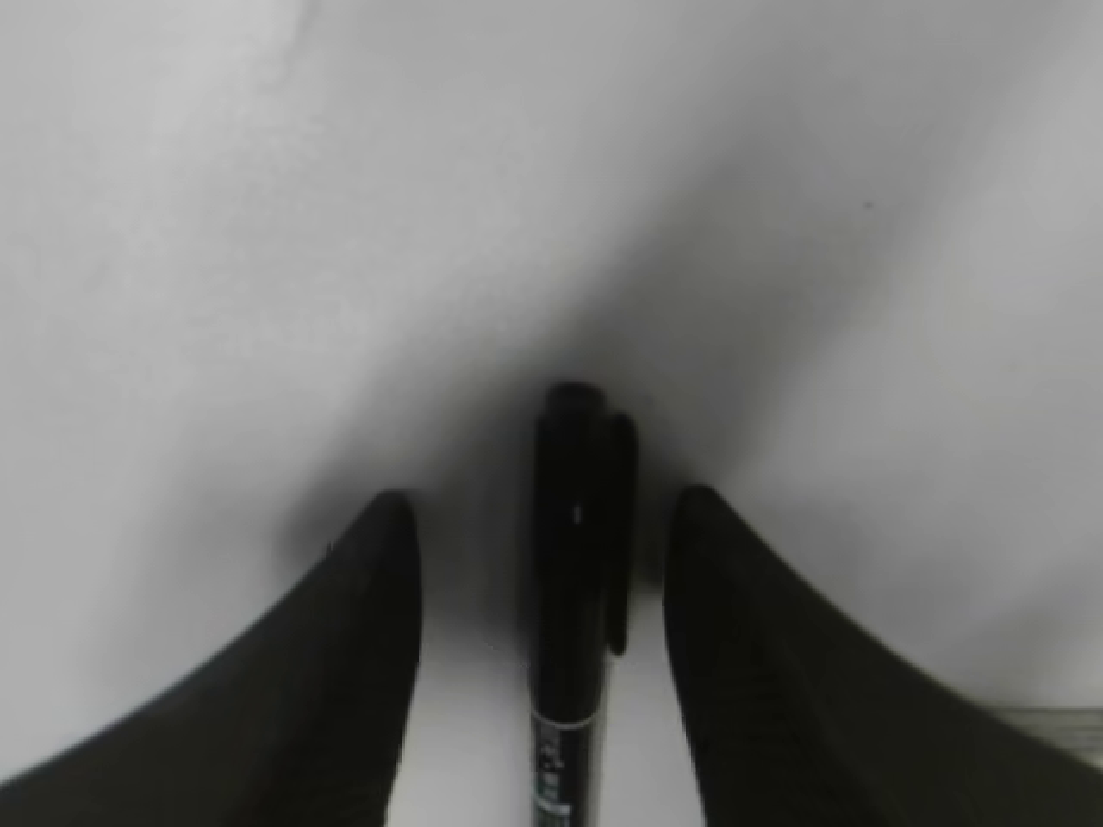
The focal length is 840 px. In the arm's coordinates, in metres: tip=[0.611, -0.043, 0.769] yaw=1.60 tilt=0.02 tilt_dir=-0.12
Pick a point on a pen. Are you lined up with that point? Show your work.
Pen: at (573, 584)
Where the gripper would land: (546, 559)
Error right in the image ≈ 0.004 m
Error up in the image ≈ 0.001 m
Image right, in the arm's axes = (cos(yaw), sin(yaw)) = (cos(1.60), sin(1.60)) = (-0.029, 1.000)
Image up, in the arm's axes = (-sin(yaw), cos(yaw)) = (-1.000, -0.029)
Move = error right × image right + error up × image up = 0.004 × (-0.029, 1.000) + 0.001 × (-1.000, -0.029) = (-0.001, 0.004) m
Target = tip + move = (0.611, -0.043) + (-0.001, 0.004) = (0.610, -0.039) m
Length of the move = √((-0.001)² + 0.004²) = 0.004 m
Lined up (within 0.02 m)? 0.004 < 0.02, so yes
